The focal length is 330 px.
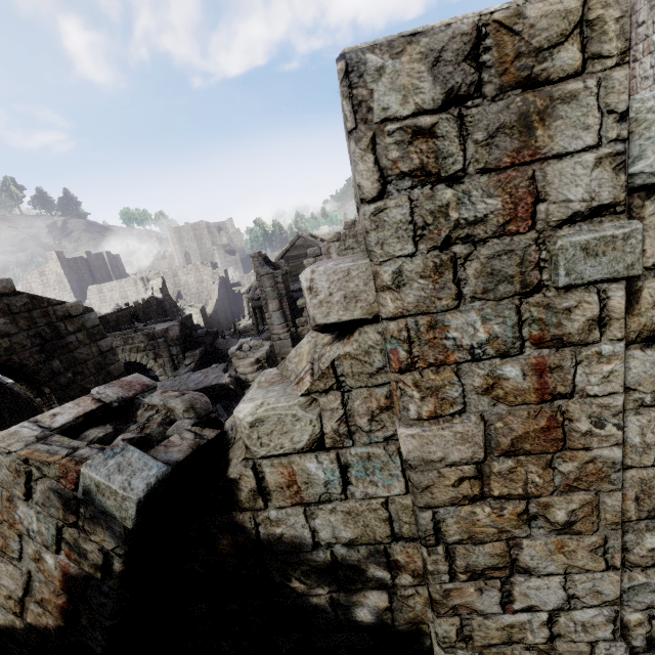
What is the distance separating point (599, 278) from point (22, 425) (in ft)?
13.3

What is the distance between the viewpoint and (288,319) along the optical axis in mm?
16844

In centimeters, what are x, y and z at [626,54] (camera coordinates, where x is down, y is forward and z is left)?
(-122, 147, -134)

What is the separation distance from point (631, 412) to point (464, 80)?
94.4 inches

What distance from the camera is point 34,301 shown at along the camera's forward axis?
9.05 meters

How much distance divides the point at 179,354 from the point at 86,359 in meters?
6.55

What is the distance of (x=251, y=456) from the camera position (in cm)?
258

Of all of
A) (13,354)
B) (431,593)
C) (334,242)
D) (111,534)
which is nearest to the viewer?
(111,534)

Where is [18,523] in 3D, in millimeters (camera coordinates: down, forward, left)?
(1486, 2482, 2339)

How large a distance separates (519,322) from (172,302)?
29.6 metres

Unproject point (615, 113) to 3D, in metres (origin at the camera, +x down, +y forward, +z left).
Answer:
(-1.00, 1.53, -1.34)

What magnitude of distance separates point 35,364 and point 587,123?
11742mm

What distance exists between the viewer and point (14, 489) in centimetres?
240

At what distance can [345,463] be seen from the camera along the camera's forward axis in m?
2.54

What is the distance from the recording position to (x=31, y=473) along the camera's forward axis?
232 centimetres

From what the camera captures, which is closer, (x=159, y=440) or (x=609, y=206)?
(x=609, y=206)

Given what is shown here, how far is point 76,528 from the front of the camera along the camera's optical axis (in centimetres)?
232

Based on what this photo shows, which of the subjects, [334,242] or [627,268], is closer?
[627,268]

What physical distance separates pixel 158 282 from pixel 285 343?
15811 millimetres

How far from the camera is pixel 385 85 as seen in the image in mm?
1563

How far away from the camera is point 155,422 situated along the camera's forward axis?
3.05 meters

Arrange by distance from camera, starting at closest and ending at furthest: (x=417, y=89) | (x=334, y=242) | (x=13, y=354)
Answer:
(x=417, y=89) < (x=13, y=354) < (x=334, y=242)

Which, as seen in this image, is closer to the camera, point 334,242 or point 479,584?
point 479,584
